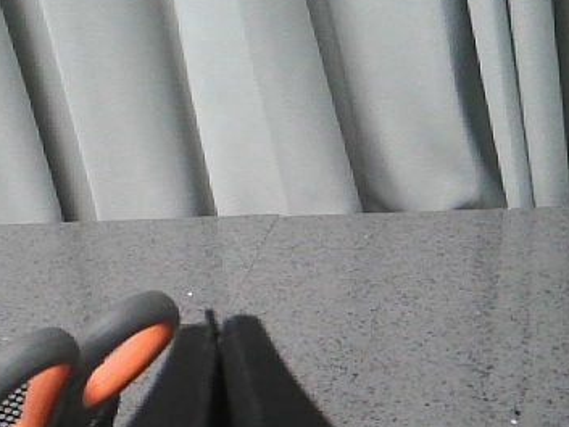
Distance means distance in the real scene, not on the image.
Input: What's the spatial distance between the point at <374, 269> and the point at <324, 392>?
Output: 143 millimetres
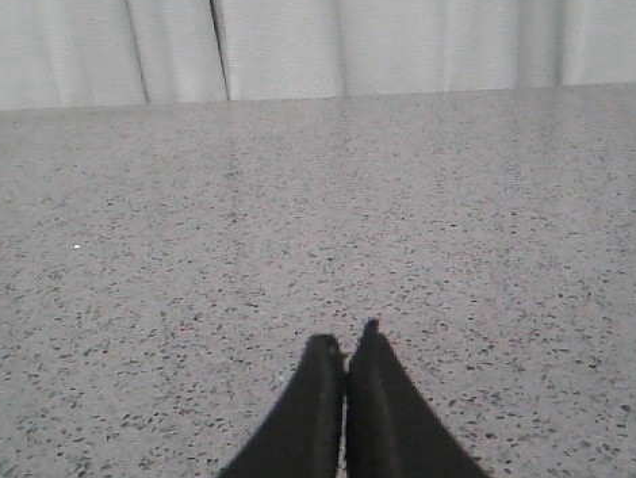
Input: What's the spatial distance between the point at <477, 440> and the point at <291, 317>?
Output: 97 millimetres
